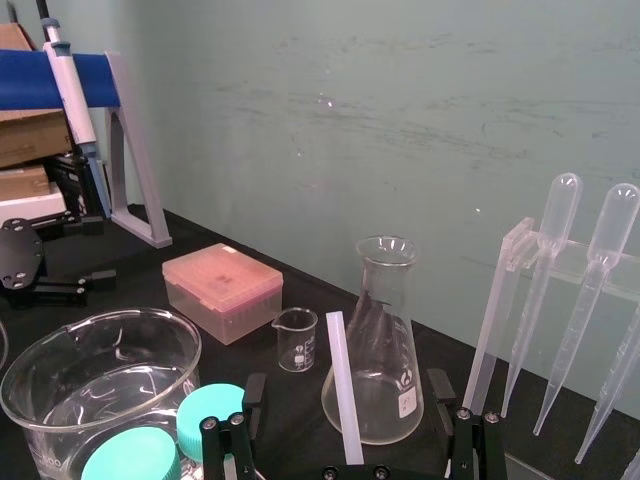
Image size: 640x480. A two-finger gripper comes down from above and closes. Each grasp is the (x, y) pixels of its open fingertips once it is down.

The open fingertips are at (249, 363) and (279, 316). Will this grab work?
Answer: No

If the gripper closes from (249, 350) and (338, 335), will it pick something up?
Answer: Yes

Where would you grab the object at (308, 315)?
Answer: [[262, 344], [327, 342]]

